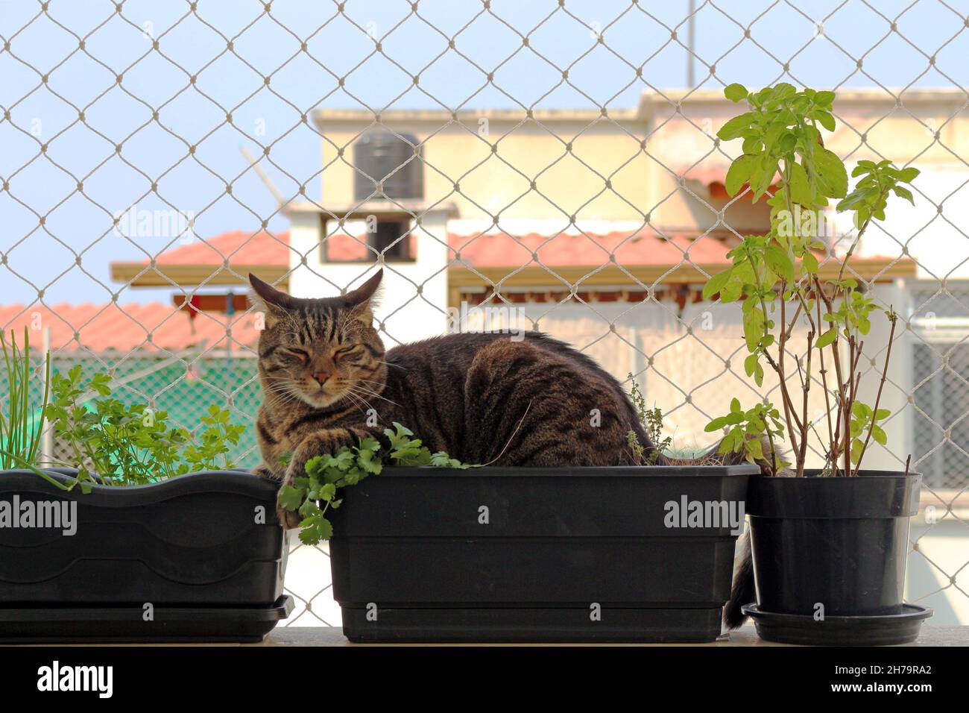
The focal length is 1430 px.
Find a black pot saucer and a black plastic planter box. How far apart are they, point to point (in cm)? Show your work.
Black pot saucer: pixel (839, 628), depth ≈ 162.5 cm
Black plastic planter box: pixel (533, 556), depth ≈ 162.6 cm
Gap across the image ≈ 35.6 cm
Depth gap = 162.6 - 162.5 = 0.1 cm
Total distance = √(gap across the image² + depth gap²) = √(35.6² + 0.1²) = 35.6 cm
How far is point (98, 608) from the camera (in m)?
1.65
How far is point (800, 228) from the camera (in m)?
1.74
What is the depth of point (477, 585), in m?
1.63
